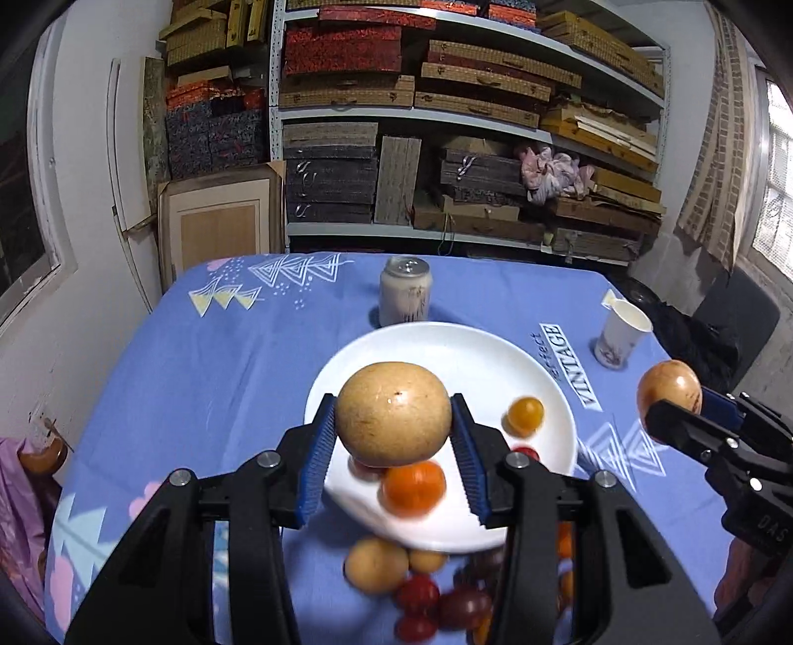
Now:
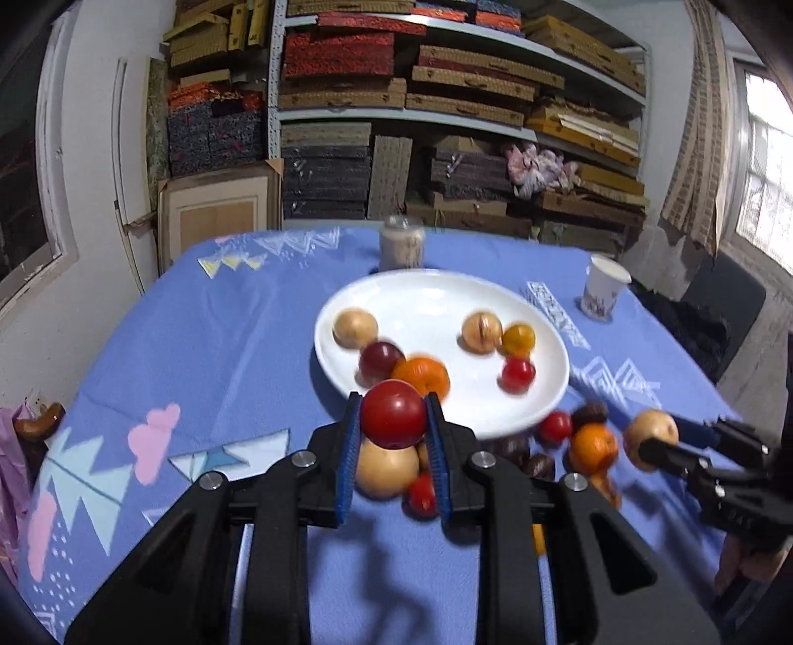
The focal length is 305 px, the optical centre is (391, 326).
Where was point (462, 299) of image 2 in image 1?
[469, 355]
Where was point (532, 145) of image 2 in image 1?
[546, 147]
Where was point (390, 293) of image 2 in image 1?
[390, 350]
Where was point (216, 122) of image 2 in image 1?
[216, 122]
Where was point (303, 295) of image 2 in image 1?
[297, 345]
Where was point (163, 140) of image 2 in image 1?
[162, 140]
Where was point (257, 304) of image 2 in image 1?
[249, 357]
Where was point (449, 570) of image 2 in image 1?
out of view
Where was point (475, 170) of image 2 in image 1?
[487, 173]
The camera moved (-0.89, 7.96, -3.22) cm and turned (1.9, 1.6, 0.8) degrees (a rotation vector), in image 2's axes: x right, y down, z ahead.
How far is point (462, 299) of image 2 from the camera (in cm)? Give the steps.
In image 1: (469, 355)
Lens distortion: small
Without the rotation = (469, 355) rotated by (-1.9, -1.6, -0.8) degrees = (461, 364)
Disparity in y = 364 - 299 = 65 px
Pixels from centre = 364 - 326 = 38 px
Depth = (focal length * move down - pixels from centre * move ahead) / disparity = (305 * 7.96 - 38 * (-3.22)) / 65 = (2427.8 - (-122.36)) / 65 = 2550.16 / 65 = 39.2 cm
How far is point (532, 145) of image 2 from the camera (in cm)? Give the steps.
In image 1: (546, 147)
Lens distortion: too large to triangulate
Depth ~ 113.3 cm
